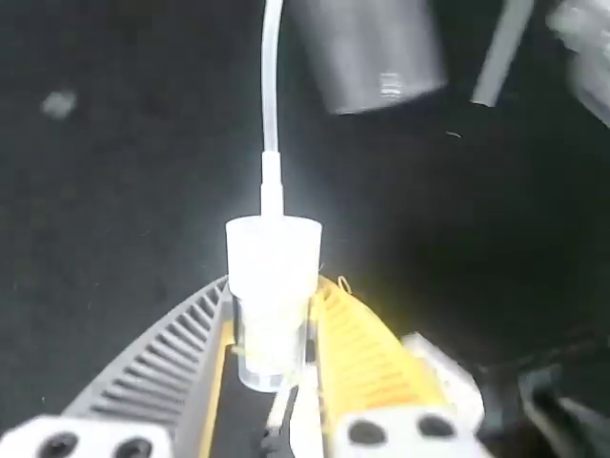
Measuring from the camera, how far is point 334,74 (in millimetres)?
190

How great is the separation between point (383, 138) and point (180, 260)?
118 millimetres

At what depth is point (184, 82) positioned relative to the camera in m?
0.195

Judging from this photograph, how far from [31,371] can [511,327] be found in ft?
0.881

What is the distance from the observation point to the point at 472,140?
0.200 m

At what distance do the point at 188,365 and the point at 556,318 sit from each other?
0.211 meters

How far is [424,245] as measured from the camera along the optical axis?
218 mm

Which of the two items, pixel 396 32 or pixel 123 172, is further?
pixel 123 172

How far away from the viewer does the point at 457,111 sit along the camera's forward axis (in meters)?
0.196

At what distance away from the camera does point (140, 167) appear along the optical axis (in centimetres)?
20.8

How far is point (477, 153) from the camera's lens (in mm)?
202

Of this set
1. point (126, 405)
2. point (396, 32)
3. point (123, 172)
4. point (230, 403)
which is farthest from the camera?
point (230, 403)

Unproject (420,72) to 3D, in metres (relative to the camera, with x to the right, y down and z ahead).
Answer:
(0.051, -0.061, 0.176)

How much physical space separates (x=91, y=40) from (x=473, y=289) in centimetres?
21.7

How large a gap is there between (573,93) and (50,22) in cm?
23.0

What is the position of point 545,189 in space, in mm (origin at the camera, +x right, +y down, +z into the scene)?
(120, -16, 206)

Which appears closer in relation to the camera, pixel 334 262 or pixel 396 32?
pixel 396 32

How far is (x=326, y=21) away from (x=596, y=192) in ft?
0.488

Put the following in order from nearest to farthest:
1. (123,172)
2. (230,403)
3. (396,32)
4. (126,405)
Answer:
1. (126,405)
2. (396,32)
3. (123,172)
4. (230,403)

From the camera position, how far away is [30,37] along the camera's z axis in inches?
7.48

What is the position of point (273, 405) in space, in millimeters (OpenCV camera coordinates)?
(-12, 107, 254)

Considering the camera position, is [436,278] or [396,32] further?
[436,278]

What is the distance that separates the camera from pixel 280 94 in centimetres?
19.5
